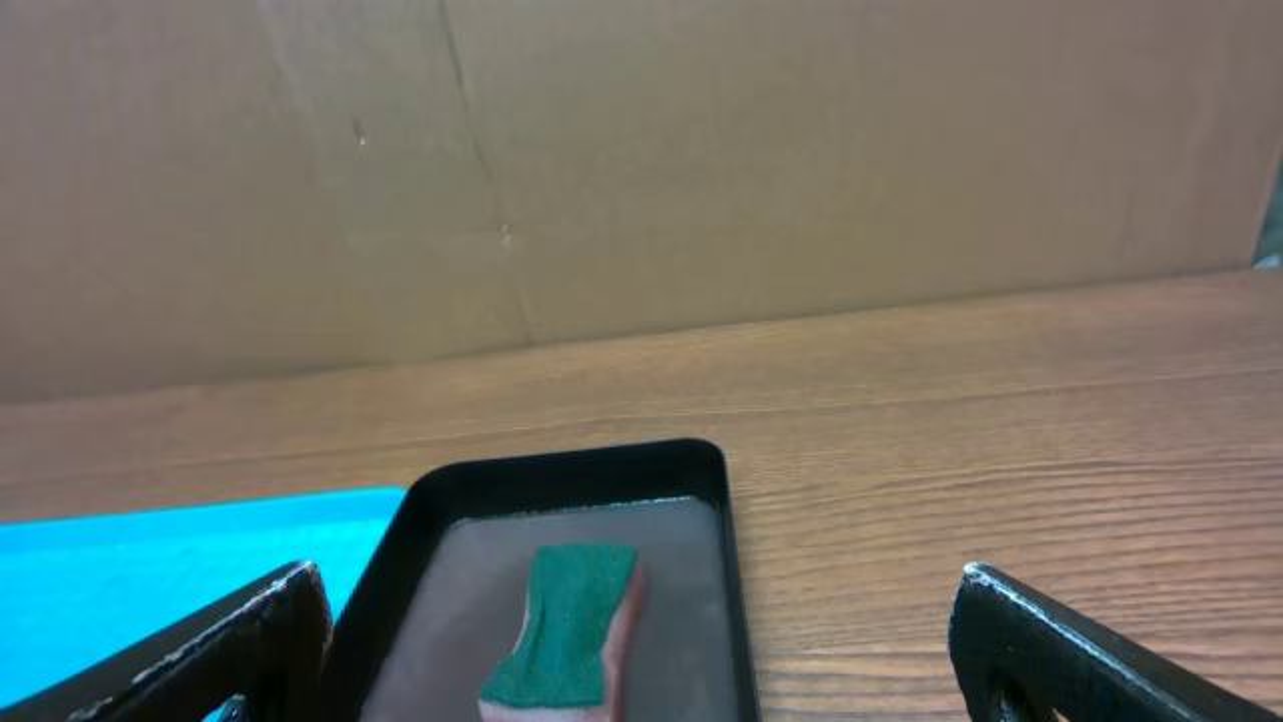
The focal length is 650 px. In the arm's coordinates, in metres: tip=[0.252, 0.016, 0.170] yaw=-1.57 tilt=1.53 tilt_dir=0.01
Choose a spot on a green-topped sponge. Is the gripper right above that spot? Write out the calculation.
Green-topped sponge: at (564, 622)
Spot straight below the gripper: below the image
Gap right in the image ≈ -0.058 m
Gap up in the image ≈ 0.138 m
Image right, in the arm's axes = (cos(yaw), sin(yaw)) = (cos(-1.57), sin(-1.57)) = (0.001, -1.000)
Image up, in the arm's axes = (-sin(yaw), cos(yaw)) = (1.000, 0.001)
Move = gap right · image right + gap up · image up = -0.058 · (0.001, -1.000) + 0.138 · (1.000, 0.001) = (0.138, 0.058) m
Target = tip + move = (0.252, 0.016) + (0.138, 0.058) = (0.390, 0.074) m
Distance to move = √(0.138² + 0.058²) = 0.150 m
Lined up (within 0.02 m)? 0.150 ≥ 0.02, so no
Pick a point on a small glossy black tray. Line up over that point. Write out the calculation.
Small glossy black tray: at (572, 492)
Spot straight below the gripper: below the image
Gap right in the image ≈ -0.069 m
Gap up in the image ≈ 0.253 m
Image right, in the arm's axes = (cos(yaw), sin(yaw)) = (cos(-1.57), sin(-1.57)) = (0.001, -1.000)
Image up, in the arm's axes = (-sin(yaw), cos(yaw)) = (1.000, 0.001)
Move = gap right · image right + gap up · image up = -0.069 · (0.001, -1.000) + 0.253 · (1.000, 0.001) = (0.253, 0.069) m
Target = tip + move = (0.252, 0.016) + (0.253, 0.069) = (0.505, 0.085) m
Distance to move = √(0.253² + 0.069²) = 0.262 m
Lined up to begin with (within 0.02 m)? 0.262 ≥ 0.02, so no
